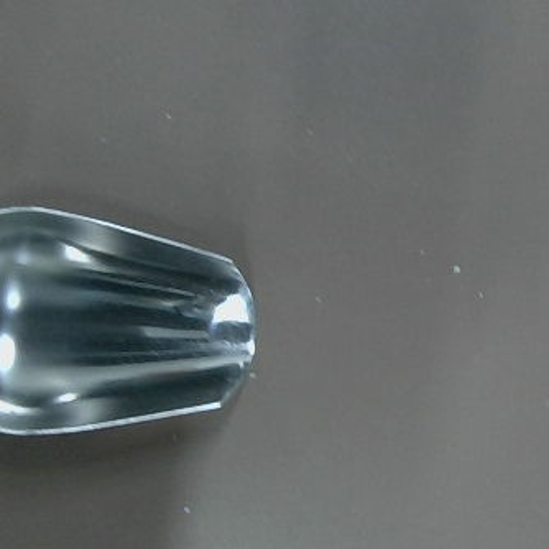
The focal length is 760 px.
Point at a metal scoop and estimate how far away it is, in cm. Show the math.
Position in the image: (84, 321)
Edges: (28, 207), (28, 433)
Apparent size = 433 − 207 = 226 px
Actual size ≈ 10.1 cm
Distance = focal length × actual size ÷ apparent size = 760 × 10.1 ÷ 226 = 34.0 cm
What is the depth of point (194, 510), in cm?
37.2
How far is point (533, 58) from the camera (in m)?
0.39
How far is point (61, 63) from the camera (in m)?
0.38
